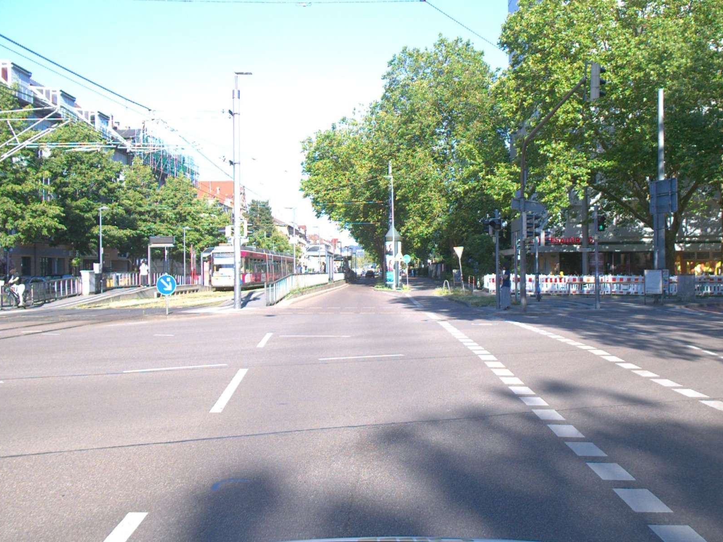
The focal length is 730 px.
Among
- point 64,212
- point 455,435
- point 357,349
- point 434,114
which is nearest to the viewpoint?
point 455,435

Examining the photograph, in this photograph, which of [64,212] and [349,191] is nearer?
[64,212]

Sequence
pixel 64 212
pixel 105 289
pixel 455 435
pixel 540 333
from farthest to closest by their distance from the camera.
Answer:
1. pixel 64 212
2. pixel 105 289
3. pixel 540 333
4. pixel 455 435

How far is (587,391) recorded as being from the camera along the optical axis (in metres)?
8.62

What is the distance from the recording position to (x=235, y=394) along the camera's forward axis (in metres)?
8.32

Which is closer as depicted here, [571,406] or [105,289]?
[571,406]

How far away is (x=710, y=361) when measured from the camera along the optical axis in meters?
11.2

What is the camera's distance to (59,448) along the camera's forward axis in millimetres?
6036

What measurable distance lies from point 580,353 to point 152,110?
67.4ft

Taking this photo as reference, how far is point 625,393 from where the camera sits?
28.2 feet

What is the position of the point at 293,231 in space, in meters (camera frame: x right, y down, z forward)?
(-3.74, -2.07, 40.35)

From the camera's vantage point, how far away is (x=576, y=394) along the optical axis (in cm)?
847

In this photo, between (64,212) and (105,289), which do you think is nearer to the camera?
(105,289)

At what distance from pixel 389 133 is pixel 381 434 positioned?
206 feet

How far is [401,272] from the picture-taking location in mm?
62873

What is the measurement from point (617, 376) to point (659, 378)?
54 cm

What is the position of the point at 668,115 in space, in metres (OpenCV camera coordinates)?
(14.90, -7.19, 35.12)

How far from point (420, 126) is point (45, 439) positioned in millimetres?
60273

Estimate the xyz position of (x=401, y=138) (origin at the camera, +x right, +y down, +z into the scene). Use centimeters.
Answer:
(365, -1146, 6606)

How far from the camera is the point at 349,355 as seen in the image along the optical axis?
11726 millimetres

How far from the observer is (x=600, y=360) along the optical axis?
1123 centimetres

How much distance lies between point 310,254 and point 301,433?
5696 centimetres

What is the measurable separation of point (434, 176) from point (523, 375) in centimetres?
5284
